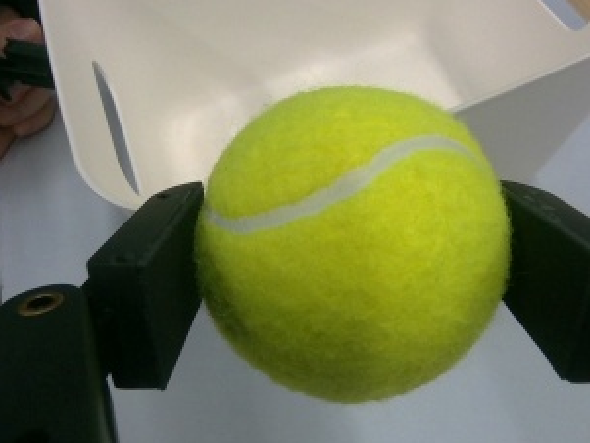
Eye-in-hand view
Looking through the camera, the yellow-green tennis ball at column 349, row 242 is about 71 mm away.
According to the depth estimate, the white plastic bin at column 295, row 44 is 326 mm from the camera.
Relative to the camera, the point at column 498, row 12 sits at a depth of 277 mm.
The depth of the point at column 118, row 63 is 258 mm.
